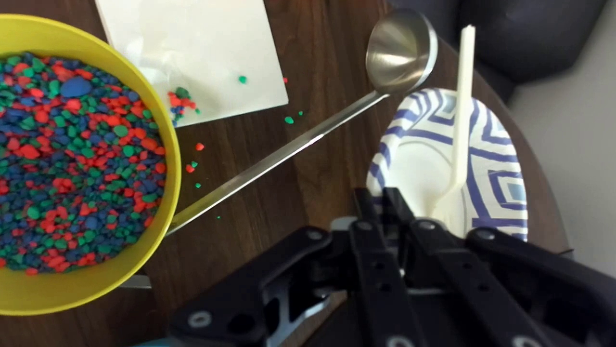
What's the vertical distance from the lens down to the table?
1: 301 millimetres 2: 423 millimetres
1
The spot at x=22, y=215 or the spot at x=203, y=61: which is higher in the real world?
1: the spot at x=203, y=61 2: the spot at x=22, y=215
2
